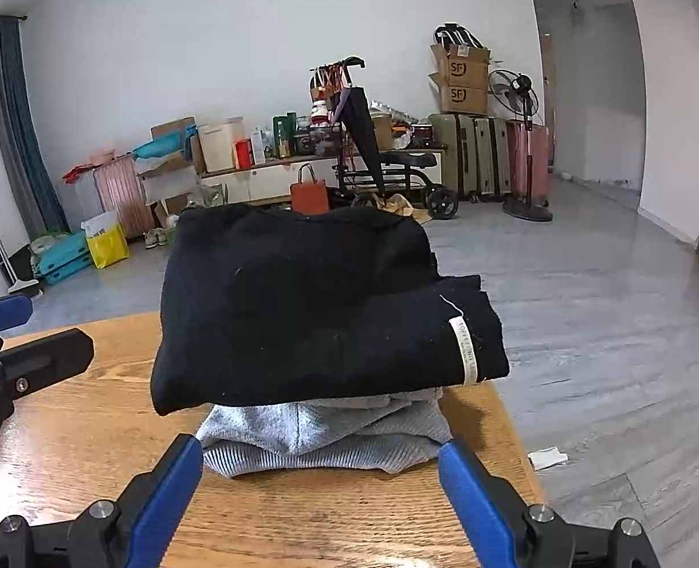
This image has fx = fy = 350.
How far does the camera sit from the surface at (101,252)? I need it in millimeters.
1935 millimeters.
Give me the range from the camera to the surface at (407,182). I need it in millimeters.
2038 millimeters.
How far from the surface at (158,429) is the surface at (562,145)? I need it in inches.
163.4 inches.
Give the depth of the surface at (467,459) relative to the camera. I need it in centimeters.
9.0 centimeters.
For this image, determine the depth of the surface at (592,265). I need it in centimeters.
152.1 centimeters.
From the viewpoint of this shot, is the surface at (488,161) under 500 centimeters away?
Yep.
